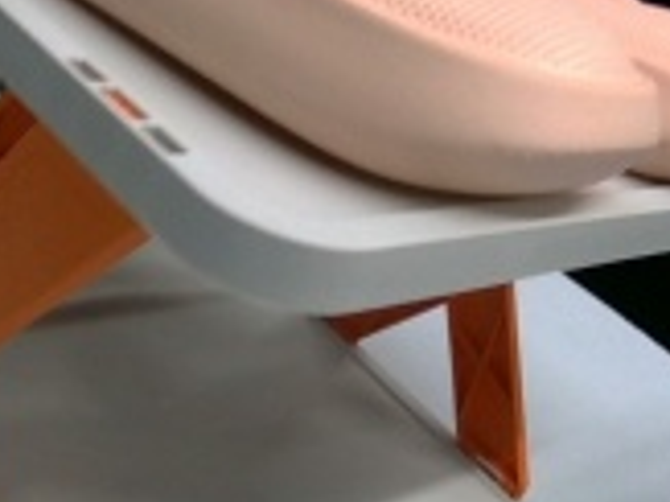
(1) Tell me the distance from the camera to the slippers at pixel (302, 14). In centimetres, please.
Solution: 16.5 centimeters from the camera.
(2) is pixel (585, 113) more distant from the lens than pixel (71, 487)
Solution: Nope
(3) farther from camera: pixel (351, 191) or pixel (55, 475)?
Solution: Pixel (55, 475) is farther.
